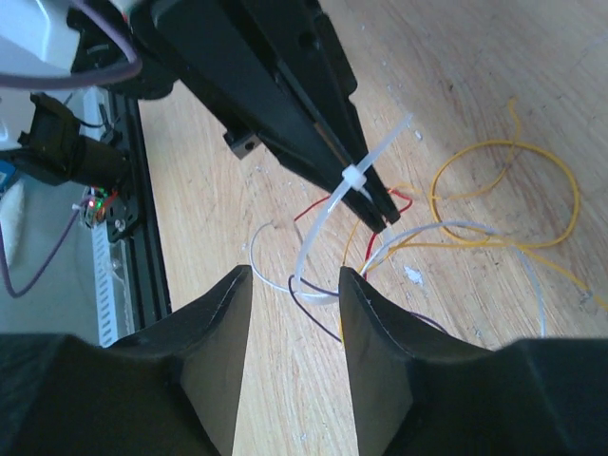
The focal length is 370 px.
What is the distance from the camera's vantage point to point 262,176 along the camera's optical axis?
36.8 cm

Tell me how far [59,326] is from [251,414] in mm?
375

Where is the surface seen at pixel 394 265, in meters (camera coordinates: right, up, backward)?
(0.064, -0.025, -0.268)

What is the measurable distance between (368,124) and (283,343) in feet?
0.637

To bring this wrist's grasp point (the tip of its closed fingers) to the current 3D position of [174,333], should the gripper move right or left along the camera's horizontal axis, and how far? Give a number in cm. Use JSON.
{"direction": "left", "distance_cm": 2.2}

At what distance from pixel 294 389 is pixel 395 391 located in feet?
0.804

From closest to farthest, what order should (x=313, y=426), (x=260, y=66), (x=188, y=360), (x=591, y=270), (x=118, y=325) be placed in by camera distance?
(x=188, y=360), (x=260, y=66), (x=591, y=270), (x=313, y=426), (x=118, y=325)

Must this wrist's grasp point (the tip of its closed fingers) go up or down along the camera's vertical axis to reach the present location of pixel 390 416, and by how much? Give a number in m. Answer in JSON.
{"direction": "down", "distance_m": 0.017}

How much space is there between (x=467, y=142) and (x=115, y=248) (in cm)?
43.5

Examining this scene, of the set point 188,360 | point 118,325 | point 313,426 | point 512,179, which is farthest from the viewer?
point 118,325

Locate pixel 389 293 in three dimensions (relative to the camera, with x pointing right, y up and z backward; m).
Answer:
(0.059, -0.045, -0.266)

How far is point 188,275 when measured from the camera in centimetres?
39.6

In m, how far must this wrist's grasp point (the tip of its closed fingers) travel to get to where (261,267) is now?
0.195

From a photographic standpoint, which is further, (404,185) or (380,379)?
(404,185)

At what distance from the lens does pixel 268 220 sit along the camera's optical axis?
1.145ft

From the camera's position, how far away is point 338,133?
0.153 meters

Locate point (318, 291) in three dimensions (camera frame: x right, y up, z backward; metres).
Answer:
(0.010, -0.049, -0.299)

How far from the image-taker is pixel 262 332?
321 millimetres

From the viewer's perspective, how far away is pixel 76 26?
216 mm

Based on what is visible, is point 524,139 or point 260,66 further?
point 524,139

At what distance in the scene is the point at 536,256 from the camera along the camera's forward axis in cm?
21.9

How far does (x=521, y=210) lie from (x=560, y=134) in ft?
0.171

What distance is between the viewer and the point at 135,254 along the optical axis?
468 mm

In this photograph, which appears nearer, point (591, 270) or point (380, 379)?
point (380, 379)

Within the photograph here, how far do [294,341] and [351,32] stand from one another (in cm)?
28.3

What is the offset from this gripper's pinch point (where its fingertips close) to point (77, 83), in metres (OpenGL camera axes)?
(-0.109, 0.092, -0.036)

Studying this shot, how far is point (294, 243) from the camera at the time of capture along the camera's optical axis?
32.4cm
